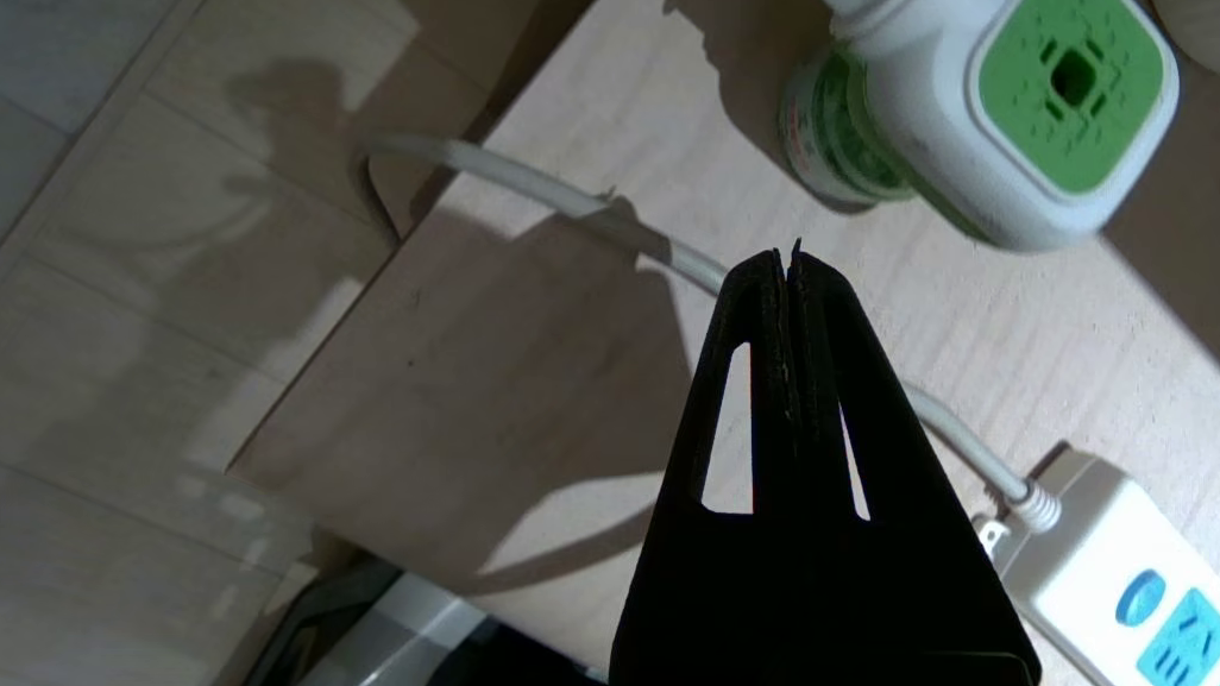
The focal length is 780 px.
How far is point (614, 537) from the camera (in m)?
0.216
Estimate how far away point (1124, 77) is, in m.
0.146
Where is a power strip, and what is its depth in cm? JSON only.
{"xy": [1113, 587], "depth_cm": 24.0}
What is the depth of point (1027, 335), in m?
0.252
